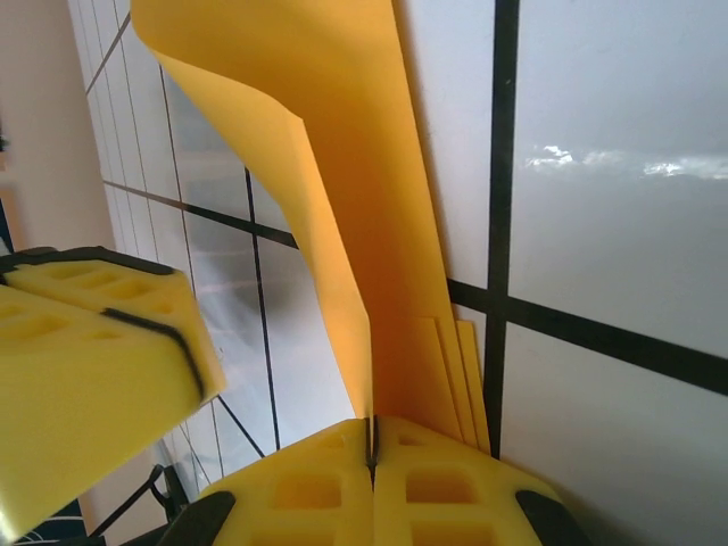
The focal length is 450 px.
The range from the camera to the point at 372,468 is 70 mm.
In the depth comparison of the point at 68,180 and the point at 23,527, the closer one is the point at 23,527.
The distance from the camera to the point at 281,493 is 70 mm.
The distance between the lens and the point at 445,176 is 72 mm.
